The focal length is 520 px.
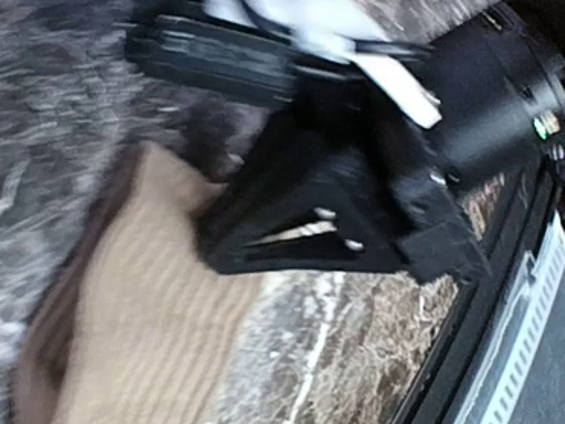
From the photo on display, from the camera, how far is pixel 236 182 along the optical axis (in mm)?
209

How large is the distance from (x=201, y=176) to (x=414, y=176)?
112 mm

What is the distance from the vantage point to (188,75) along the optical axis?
14.0 centimetres

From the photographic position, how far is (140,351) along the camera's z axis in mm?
198

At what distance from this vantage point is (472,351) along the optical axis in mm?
352

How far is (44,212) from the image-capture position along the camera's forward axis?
0.621 feet

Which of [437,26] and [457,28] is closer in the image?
[457,28]

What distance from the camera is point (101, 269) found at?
7.49 inches

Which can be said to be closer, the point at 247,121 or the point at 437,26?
the point at 247,121

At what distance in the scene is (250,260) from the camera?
0.686 ft

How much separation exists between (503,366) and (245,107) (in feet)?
0.911

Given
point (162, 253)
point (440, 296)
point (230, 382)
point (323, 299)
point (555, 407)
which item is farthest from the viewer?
point (555, 407)

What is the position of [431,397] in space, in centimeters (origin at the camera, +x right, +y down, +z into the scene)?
(9.9, 11.9, 31.8)

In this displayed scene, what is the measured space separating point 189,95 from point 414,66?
11.3 centimetres

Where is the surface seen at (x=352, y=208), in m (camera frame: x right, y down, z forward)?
(0.023, -0.001, 0.171)

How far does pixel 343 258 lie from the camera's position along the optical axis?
19.8 cm

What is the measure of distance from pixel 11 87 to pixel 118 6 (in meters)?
0.063

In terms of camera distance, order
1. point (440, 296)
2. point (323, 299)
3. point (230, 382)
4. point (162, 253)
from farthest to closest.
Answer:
1. point (440, 296)
2. point (323, 299)
3. point (230, 382)
4. point (162, 253)

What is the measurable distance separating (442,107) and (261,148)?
7.4 centimetres

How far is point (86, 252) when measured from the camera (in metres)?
0.194

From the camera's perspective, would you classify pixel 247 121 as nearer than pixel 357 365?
Yes

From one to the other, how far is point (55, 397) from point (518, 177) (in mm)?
380

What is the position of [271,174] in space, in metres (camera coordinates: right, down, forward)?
(-0.004, -0.013, 0.185)
